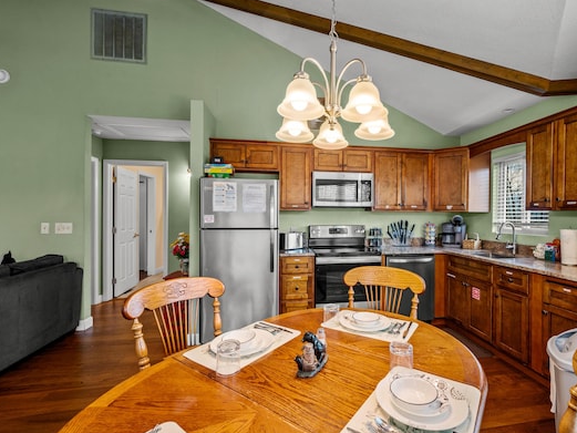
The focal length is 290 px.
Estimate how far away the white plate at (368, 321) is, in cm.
148.2
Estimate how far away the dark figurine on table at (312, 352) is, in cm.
108.7
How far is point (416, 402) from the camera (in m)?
0.805
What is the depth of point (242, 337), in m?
1.253
